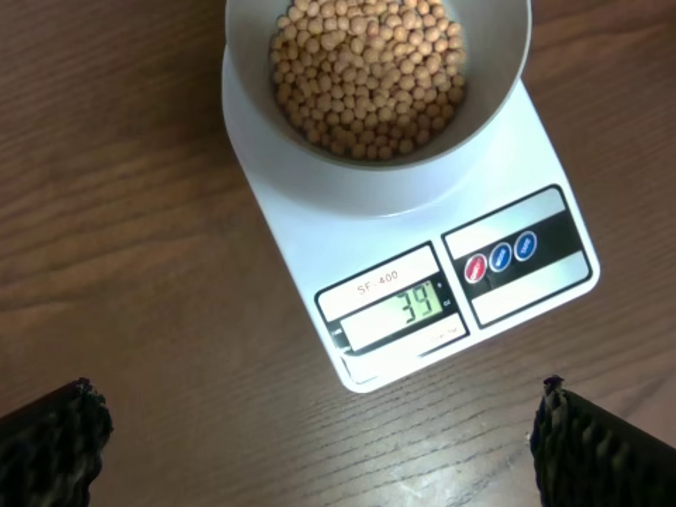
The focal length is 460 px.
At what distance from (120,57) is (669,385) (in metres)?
0.37

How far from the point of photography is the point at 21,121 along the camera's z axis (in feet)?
0.85

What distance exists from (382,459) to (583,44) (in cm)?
26.4

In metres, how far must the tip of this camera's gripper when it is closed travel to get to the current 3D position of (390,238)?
0.15

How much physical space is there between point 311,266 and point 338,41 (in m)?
0.11

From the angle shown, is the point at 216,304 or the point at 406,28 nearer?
the point at 406,28

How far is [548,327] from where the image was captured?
0.26m

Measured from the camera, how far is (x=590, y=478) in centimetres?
8.2

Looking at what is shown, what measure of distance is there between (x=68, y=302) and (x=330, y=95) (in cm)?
18.8

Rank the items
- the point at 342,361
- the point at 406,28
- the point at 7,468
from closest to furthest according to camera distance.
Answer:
the point at 7,468
the point at 406,28
the point at 342,361

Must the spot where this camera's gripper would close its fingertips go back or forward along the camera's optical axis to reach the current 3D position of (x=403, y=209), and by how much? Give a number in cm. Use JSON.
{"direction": "forward", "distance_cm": 13.5}

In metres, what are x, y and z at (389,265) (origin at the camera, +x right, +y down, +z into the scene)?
(0.026, 0.006, 0.240)

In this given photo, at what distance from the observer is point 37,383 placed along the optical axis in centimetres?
25.6

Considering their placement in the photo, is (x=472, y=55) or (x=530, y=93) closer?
(x=472, y=55)

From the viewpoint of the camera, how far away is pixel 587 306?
0.861 ft

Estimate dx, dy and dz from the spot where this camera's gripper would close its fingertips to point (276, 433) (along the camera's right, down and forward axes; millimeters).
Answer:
(-31, 68, 163)

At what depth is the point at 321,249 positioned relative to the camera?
0.781 feet

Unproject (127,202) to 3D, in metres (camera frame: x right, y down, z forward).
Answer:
(-0.121, -0.030, 0.259)

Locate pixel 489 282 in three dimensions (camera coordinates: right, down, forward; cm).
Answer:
(8.0, 1.5, 24.5)

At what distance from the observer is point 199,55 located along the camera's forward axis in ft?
0.85

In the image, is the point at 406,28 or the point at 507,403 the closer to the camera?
the point at 406,28

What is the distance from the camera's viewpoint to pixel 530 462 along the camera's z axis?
0.26 m

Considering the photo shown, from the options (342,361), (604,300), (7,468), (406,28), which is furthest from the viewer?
(604,300)

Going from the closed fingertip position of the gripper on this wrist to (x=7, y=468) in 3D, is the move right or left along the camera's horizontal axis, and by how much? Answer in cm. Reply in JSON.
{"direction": "left", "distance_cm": 4.8}

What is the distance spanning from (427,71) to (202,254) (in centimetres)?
15.3

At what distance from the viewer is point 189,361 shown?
25.8 cm

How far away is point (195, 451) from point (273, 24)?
230mm
